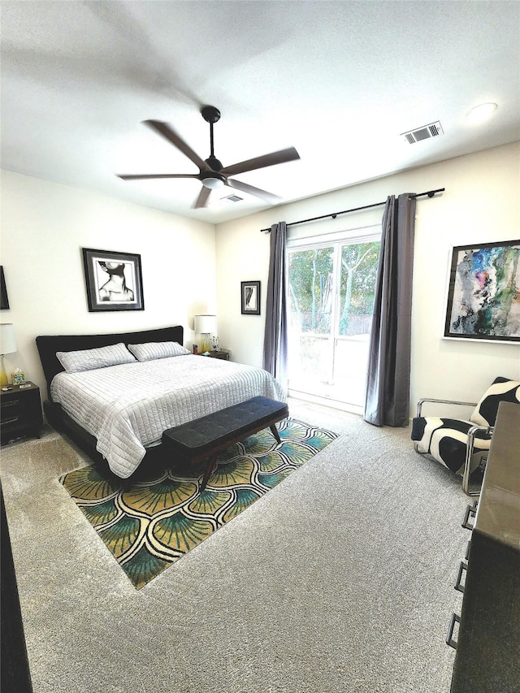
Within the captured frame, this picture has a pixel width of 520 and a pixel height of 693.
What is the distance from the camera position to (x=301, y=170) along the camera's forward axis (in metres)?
3.02

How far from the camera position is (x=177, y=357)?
408cm

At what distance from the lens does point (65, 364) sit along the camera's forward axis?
3291 mm

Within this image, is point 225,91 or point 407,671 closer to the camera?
point 407,671

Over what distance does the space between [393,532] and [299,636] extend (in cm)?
89

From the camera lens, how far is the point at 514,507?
0.70 meters

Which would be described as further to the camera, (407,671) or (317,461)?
(317,461)

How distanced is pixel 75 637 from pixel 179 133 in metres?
3.27

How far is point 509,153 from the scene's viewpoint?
2512 millimetres

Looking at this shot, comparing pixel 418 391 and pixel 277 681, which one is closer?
pixel 277 681

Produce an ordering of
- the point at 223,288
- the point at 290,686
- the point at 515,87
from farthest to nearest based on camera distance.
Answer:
the point at 223,288 → the point at 515,87 → the point at 290,686

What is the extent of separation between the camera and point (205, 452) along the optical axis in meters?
2.13

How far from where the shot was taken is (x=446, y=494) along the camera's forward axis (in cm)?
218

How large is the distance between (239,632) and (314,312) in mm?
3507

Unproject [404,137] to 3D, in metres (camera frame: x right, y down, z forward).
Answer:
(1.23, -1.78, 2.43)

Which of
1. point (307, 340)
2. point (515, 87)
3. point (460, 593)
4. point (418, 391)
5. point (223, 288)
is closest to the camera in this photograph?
point (460, 593)

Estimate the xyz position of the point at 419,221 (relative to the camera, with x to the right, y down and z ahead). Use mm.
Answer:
(1705, -1336, 3037)

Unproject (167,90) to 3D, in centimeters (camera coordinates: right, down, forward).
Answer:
(-61, -170, 189)

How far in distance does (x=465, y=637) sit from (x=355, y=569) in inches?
45.9

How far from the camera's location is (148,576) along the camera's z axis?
1537mm

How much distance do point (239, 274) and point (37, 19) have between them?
11.7 feet

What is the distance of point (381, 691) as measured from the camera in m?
1.09

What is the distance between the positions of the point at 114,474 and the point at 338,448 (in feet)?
6.64
